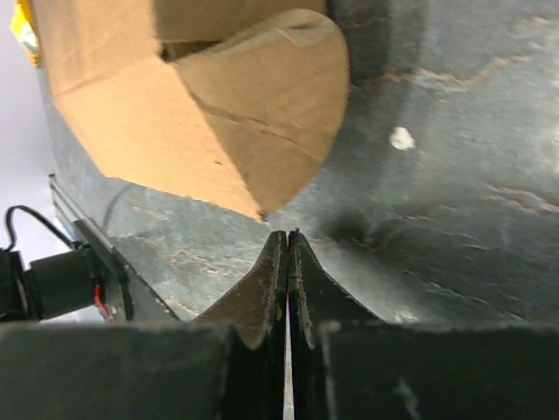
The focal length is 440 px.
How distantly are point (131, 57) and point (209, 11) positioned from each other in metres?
0.028

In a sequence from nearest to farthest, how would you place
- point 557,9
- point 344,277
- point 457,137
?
point 557,9 < point 457,137 < point 344,277

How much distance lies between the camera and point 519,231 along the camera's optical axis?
94 mm

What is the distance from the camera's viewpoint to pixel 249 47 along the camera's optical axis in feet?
0.329

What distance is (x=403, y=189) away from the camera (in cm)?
11.8

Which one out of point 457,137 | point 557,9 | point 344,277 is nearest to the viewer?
point 557,9

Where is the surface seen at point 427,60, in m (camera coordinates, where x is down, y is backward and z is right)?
(-0.036, -0.102, 0.035)

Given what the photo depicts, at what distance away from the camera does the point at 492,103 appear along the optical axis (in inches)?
3.61

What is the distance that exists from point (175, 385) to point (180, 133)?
0.100m

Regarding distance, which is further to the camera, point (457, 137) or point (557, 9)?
point (457, 137)

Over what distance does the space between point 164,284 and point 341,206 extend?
21.6 centimetres

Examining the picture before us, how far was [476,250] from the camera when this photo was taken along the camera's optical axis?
4.07 inches

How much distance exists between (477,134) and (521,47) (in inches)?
0.78

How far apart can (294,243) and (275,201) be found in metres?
0.022

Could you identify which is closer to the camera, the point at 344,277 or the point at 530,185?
the point at 530,185

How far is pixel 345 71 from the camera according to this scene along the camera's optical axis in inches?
4.49

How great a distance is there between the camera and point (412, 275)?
0.122m

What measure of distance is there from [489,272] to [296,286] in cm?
4.6

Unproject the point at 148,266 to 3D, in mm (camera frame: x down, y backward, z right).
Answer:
(44, -345, -101)

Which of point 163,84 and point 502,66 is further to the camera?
point 163,84

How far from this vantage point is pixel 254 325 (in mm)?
78

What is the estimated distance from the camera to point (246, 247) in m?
0.201

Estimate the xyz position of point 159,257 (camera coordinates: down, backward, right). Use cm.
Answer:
(3.4, -31.5, -8.4)
